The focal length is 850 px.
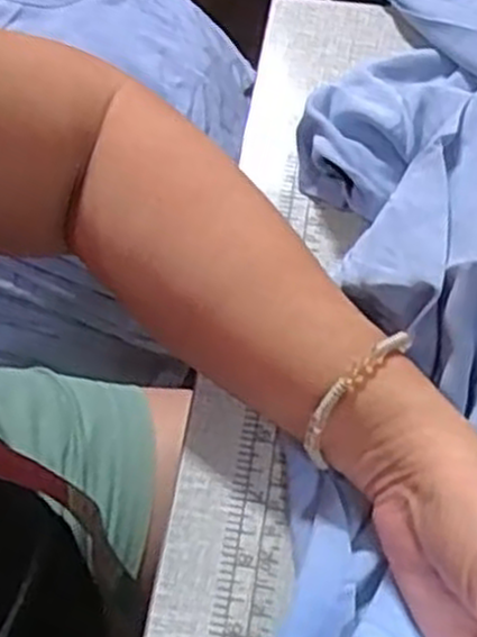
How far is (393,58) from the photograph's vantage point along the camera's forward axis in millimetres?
455

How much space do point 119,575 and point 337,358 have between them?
264 millimetres

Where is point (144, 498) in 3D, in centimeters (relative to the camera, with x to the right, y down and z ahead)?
(-6.0, 11.4, 57.0)

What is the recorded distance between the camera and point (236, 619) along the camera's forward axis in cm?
34.7

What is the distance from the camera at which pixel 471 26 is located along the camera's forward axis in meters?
0.45

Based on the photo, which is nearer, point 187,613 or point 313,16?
point 187,613

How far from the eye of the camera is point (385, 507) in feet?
1.06

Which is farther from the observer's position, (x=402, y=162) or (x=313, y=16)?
(x=313, y=16)

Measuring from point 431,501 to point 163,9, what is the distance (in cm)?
57.0

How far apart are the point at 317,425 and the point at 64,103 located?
0.17 metres

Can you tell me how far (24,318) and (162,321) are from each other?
1.066 feet

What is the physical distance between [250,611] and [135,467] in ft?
0.78

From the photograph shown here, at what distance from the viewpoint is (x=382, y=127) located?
418 millimetres

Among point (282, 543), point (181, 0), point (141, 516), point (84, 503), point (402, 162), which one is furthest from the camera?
point (181, 0)

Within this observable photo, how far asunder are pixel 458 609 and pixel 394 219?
0.509 ft

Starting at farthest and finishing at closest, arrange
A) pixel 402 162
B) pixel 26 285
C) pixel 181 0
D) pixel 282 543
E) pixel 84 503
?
pixel 181 0 > pixel 26 285 > pixel 84 503 > pixel 402 162 > pixel 282 543

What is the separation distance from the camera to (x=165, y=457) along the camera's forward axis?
0.58 m

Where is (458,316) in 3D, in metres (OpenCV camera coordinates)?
(0.089, -0.001, 0.344)

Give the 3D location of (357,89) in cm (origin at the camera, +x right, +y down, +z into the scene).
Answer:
(6.2, -11.9, 43.1)

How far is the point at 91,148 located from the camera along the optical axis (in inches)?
14.18

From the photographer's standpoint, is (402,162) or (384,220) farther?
(402,162)

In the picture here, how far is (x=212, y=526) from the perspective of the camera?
362 millimetres

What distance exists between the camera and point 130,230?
0.35 m
